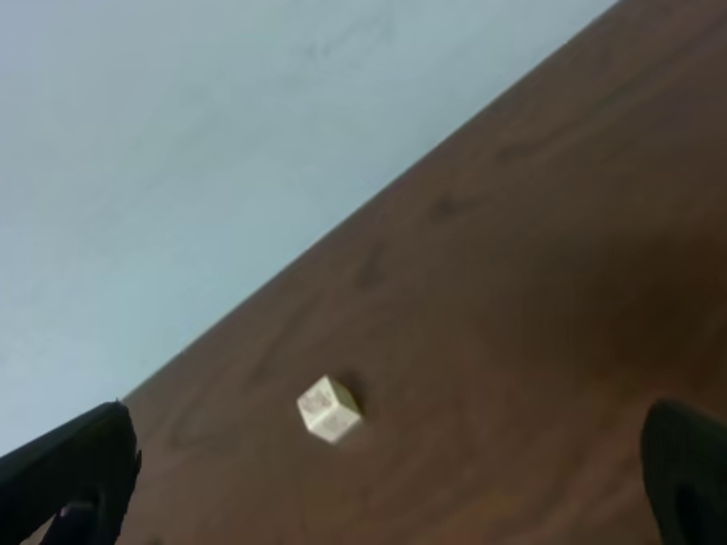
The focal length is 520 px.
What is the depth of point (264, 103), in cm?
46.4
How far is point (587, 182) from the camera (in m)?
0.383
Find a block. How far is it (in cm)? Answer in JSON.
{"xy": [327, 405], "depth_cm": 36.7}
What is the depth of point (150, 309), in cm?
56.2
